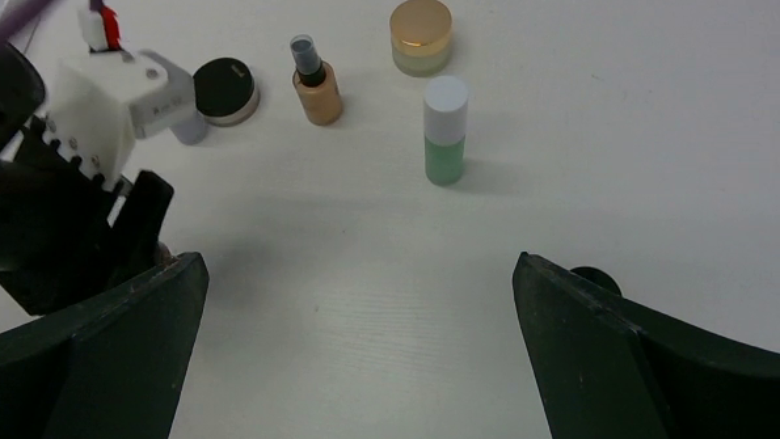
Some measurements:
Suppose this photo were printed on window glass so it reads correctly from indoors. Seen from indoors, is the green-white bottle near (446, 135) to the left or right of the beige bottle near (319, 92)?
right
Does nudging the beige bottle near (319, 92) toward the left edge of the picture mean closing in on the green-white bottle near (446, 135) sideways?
no
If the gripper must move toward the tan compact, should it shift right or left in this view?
right
